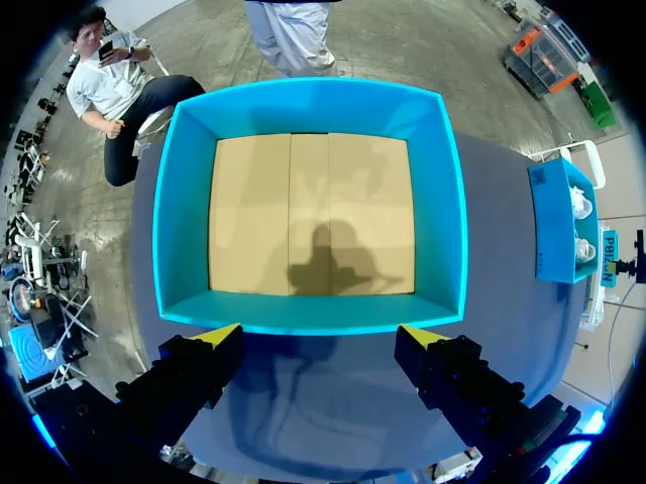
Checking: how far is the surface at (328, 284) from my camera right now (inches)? Approximately 13.3 inches
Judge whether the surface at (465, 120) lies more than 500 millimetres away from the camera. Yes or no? Yes
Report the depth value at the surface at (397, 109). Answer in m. Approximately 0.252 metres
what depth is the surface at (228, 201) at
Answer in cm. Approximately 33.7 centimetres
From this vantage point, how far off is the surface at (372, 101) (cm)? Approximately 24.1 centimetres
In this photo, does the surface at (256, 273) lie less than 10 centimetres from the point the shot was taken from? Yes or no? No
